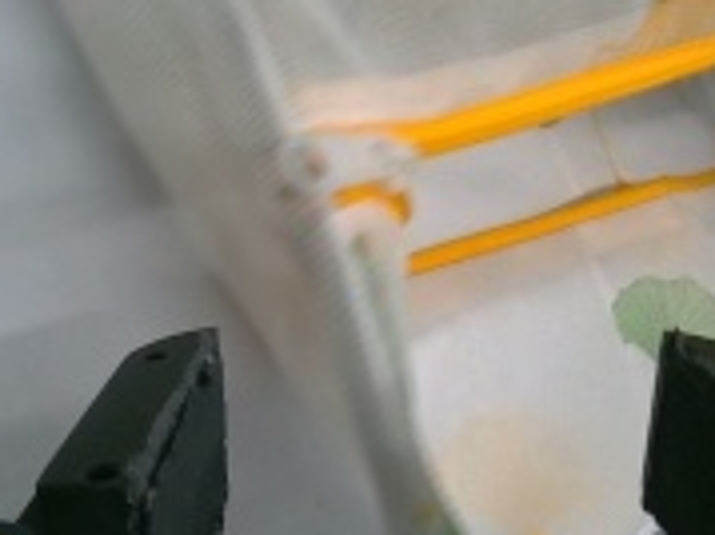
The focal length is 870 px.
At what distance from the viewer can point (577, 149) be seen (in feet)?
0.87

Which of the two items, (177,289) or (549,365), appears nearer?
(177,289)

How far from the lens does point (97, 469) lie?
0.07 meters

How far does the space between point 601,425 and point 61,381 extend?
13.8cm

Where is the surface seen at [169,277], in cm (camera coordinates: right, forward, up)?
(-3.4, 15.7, -0.2)

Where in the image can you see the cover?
[397, 445]

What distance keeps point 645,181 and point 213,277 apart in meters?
0.17

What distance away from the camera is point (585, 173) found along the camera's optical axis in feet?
0.86

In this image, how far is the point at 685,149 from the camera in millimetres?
309

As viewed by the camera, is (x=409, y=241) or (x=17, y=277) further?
(x=409, y=241)

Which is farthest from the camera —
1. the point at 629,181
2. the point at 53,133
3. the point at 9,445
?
the point at 629,181

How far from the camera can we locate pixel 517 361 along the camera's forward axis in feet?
0.68

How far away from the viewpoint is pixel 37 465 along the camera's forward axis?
0.421 feet

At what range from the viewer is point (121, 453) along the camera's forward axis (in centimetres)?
7.1

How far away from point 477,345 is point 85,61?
10.3 cm

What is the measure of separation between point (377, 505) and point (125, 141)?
3.27 inches

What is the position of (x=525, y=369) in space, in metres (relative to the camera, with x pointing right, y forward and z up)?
(0.041, 0.208, -0.025)

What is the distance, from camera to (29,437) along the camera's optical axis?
0.424 ft
